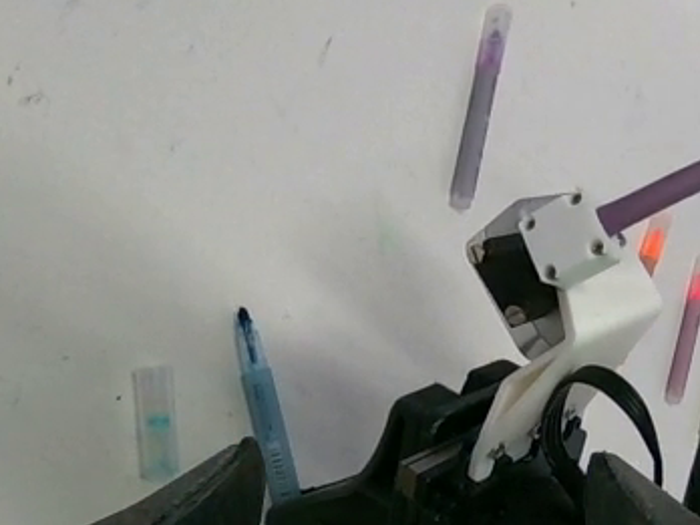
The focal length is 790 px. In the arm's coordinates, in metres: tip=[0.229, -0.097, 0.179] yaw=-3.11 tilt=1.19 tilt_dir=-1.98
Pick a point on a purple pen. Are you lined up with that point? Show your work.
Purple pen: at (495, 27)
Where the gripper would land if lowered vertically: (71, 461)
Offset right in the picture ≈ 0.205 m
Offset up in the picture ≈ 0.241 m
Picture right, in the arm's axes = (cos(yaw), sin(yaw)) = (cos(-3.11), sin(-3.11)) = (-1.000, -0.032)
Picture up, in the arm's axes = (-sin(yaw), cos(yaw)) = (0.032, -1.000)
Move = offset right * picture right + offset up * picture up = 0.205 * (-1.000, -0.032) + 0.241 * (0.032, -1.000) = (-0.197, -0.248) m
Target = tip + move = (0.229, -0.097) + (-0.197, -0.248) = (0.032, -0.345) m
Distance to move = sqrt((-0.197)^2 + (-0.248)^2) = 0.317 m
Lined up (within 0.02 m)? 0.317 >= 0.02, so no
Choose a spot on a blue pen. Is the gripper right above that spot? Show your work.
Blue pen: at (254, 373)
Where the gripper would land if lowered vertically: (71, 461)
Offset right in the picture ≈ 0.065 m
Offset up in the picture ≈ 0.036 m
Picture right, in the arm's axes = (cos(yaw), sin(yaw)) = (cos(-3.11), sin(-3.11)) = (-1.000, -0.032)
Picture up, in the arm's axes = (-sin(yaw), cos(yaw)) = (0.032, -1.000)
Move = offset right * picture right + offset up * picture up = 0.065 * (-1.000, -0.032) + 0.036 * (0.032, -1.000) = (-0.064, -0.038) m
Target = tip + move = (0.229, -0.097) + (-0.064, -0.038) = (0.165, -0.135) m
Distance to move = sqrt((-0.064)^2 + (-0.038)^2) = 0.074 m
Lined up (within 0.02 m)? 0.074 >= 0.02, so no
